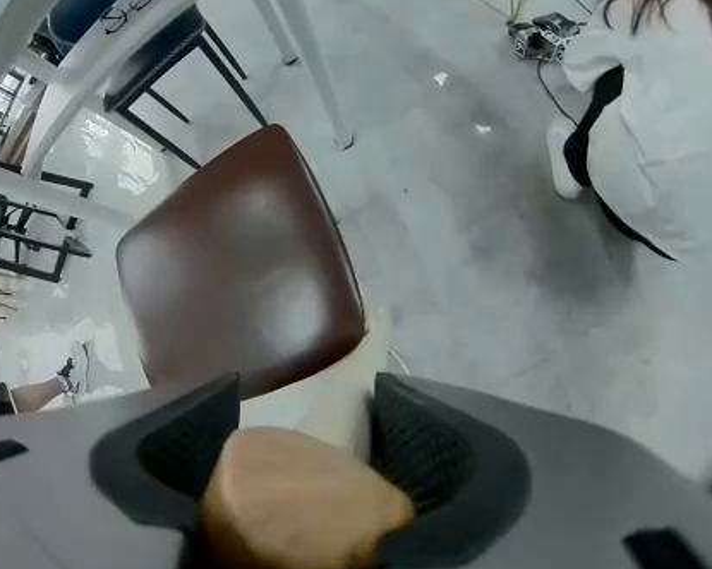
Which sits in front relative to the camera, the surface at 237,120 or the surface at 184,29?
The surface at 184,29 is closer to the camera.
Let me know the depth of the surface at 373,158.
Depth: 72.1 centimetres.
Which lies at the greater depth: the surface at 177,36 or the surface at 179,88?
It's the surface at 179,88.
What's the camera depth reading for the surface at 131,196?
It's about 87.8 centimetres away.
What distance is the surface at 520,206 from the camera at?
Looks like 65.2 centimetres.
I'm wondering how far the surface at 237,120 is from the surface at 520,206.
It's about 100.5 centimetres.
